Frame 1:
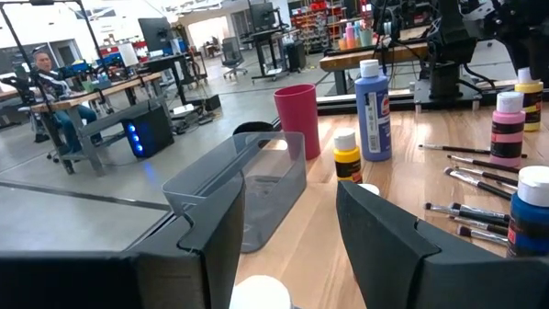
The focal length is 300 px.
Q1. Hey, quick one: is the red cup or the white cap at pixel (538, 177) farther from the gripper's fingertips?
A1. the red cup

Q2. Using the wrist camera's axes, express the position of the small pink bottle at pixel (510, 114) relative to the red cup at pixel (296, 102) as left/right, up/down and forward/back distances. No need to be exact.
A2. right by 10 inches, then down by 1 inch, then back by 5 inches

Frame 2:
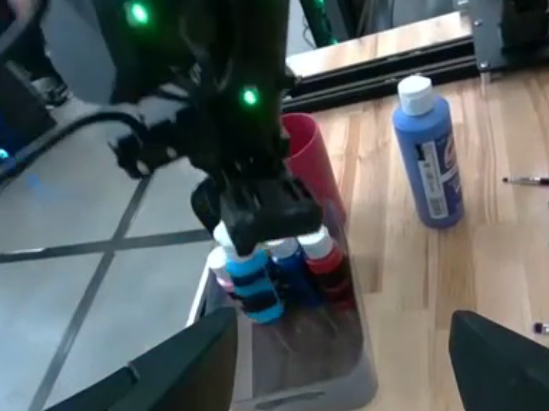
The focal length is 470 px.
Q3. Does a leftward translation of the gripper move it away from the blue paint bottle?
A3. no

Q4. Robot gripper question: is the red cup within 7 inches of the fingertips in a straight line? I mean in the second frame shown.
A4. no

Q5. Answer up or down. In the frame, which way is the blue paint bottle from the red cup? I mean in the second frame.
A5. down

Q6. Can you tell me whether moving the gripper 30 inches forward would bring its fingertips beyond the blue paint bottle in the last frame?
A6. yes

